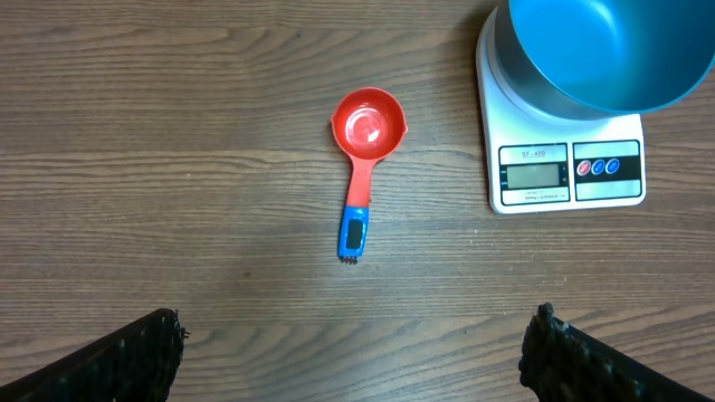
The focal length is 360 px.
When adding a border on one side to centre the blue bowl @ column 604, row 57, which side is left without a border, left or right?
left
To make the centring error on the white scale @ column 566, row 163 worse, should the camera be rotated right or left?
left
